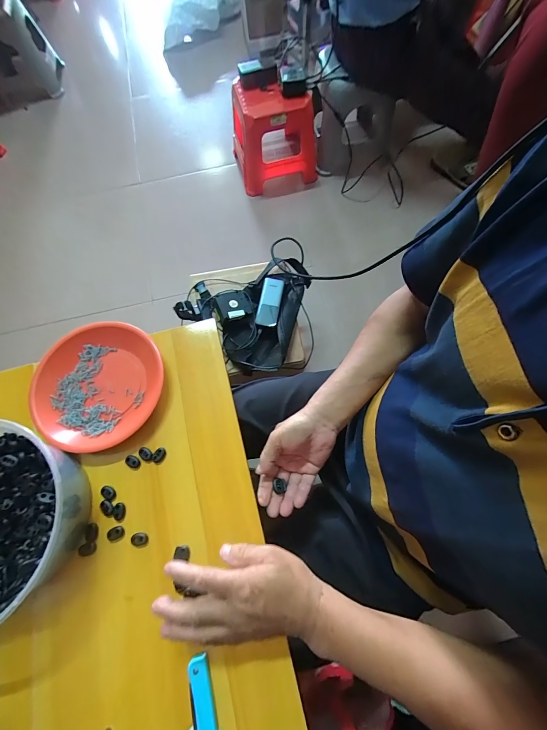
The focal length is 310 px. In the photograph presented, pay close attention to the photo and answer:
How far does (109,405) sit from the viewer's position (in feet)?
1.53

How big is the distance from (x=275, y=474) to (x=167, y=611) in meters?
0.20

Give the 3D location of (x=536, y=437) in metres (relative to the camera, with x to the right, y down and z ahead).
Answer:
(0.158, 0.043, 0.185)

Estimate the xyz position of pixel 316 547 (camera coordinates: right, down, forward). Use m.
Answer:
(0.063, 0.267, 0.451)

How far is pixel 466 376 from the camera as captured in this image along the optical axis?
24.5 cm

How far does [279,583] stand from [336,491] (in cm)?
17.5

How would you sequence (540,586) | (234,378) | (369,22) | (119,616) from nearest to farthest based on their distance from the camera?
1. (540,586)
2. (119,616)
3. (234,378)
4. (369,22)

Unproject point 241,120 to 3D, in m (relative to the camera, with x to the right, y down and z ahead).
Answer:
(-0.131, -0.994, 1.251)

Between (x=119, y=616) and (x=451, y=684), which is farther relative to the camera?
(x=119, y=616)

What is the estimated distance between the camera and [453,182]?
142.8 cm

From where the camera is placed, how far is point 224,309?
0.77 meters

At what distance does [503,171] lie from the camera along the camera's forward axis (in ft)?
0.81

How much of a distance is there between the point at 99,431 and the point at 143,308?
78.2 cm

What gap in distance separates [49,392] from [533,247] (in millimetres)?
592

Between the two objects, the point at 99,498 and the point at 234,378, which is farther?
the point at 234,378

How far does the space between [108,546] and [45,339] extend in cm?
101.2

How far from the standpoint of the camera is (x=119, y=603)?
1.263 ft

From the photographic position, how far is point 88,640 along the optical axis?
37.6 centimetres

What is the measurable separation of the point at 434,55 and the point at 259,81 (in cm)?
60.3

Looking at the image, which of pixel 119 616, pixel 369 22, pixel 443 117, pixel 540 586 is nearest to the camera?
pixel 540 586

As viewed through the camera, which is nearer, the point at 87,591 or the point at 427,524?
the point at 427,524

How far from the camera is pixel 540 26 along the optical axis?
462 mm

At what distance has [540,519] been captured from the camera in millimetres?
186
